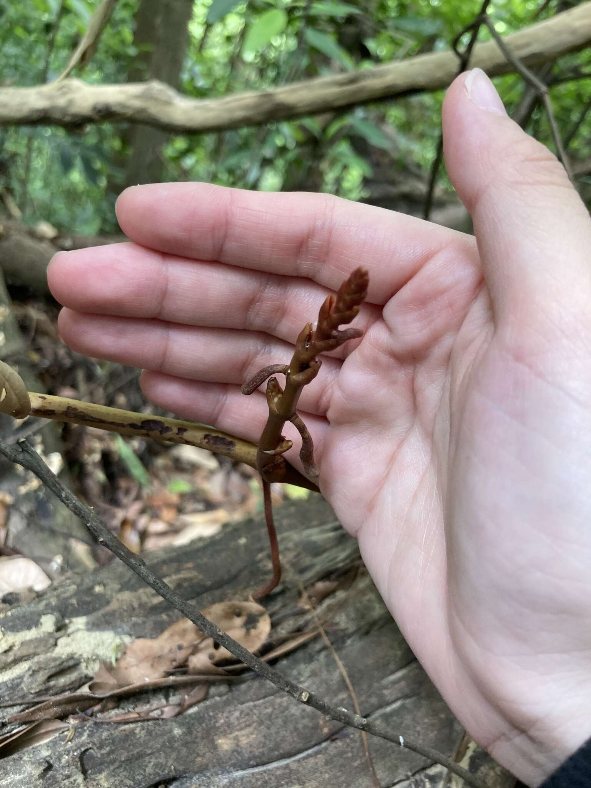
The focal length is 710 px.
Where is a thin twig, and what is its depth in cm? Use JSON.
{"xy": [540, 90], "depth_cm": 24.3}
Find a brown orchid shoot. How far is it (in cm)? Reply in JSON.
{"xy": [291, 393], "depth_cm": 16.8}
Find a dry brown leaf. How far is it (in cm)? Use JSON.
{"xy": [156, 654], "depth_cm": 20.1}
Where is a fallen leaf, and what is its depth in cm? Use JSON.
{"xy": [102, 694], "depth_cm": 18.8}
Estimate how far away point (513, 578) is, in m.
0.164
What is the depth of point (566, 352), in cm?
16.5
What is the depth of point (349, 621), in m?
0.221
